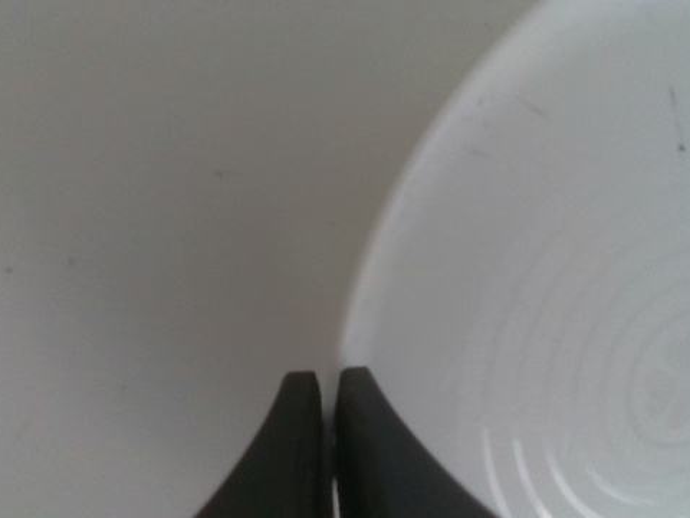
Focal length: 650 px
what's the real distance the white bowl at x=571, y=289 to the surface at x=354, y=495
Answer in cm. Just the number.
6.3
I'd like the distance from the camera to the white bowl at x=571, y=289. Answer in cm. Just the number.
12.9
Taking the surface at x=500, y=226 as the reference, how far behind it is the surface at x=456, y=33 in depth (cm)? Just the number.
2.4
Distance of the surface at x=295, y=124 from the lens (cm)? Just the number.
14.5
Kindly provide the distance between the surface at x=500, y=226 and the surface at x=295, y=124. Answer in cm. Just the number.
5.2
